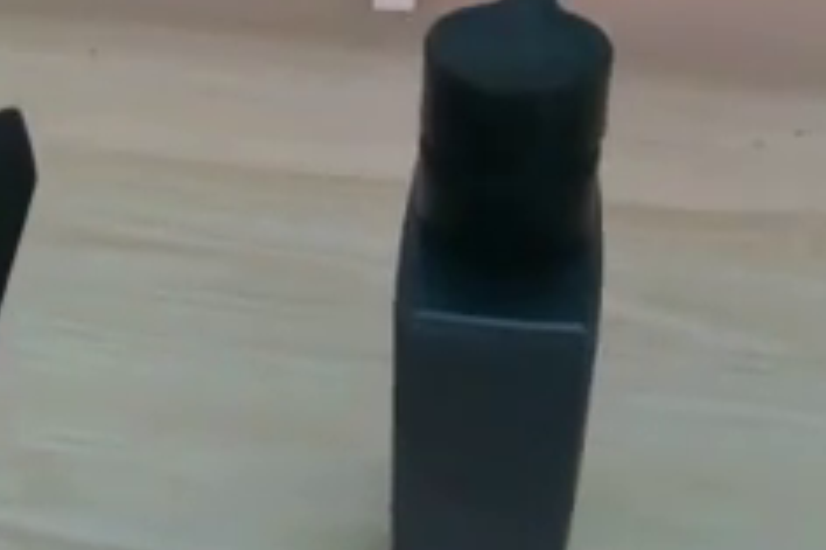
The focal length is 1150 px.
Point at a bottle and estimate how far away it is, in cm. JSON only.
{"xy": [498, 436], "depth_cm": 19.8}
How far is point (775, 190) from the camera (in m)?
0.384
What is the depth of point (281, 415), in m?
0.307
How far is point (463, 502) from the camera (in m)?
0.210
